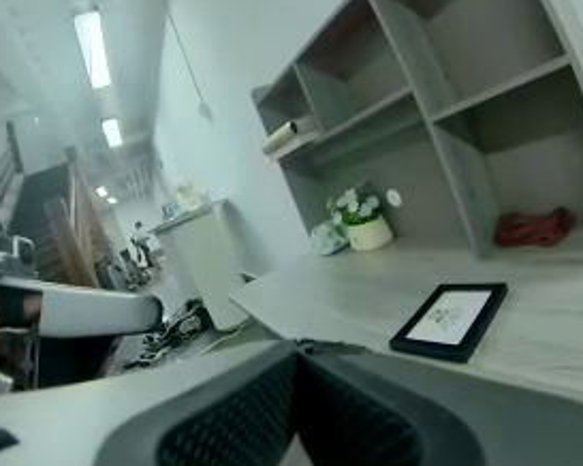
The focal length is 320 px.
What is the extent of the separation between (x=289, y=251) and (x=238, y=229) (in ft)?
2.54

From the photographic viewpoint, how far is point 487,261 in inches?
20.87

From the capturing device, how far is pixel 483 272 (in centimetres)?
50.4

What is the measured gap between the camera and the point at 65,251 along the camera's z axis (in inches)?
96.39

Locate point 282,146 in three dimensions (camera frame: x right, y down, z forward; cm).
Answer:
(-2.6, -25.3, 91.7)

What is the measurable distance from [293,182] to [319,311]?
0.53 meters

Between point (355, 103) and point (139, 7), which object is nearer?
point (355, 103)

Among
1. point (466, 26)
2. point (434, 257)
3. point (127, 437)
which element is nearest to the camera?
point (127, 437)

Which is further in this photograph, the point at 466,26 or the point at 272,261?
the point at 272,261

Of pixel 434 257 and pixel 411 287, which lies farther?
pixel 434 257

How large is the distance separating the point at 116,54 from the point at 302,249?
2637mm

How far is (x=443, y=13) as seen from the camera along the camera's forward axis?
492 mm

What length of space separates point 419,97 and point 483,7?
0.21 meters

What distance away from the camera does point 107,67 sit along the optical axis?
2425 mm

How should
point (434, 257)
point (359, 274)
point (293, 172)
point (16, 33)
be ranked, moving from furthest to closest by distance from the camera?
point (16, 33) → point (293, 172) → point (359, 274) → point (434, 257)

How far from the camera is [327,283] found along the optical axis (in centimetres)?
80.4

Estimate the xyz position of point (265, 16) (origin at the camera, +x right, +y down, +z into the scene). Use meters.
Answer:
(-0.097, -0.772, 0.989)

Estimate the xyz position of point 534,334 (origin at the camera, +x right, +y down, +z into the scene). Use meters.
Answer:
(0.279, 0.127, 0.320)

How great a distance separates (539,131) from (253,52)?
42.66 inches

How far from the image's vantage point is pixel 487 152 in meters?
0.57

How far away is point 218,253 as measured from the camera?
200.1cm

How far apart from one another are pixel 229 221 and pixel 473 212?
2.13 meters

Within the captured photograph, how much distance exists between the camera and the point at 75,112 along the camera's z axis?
319.0 cm
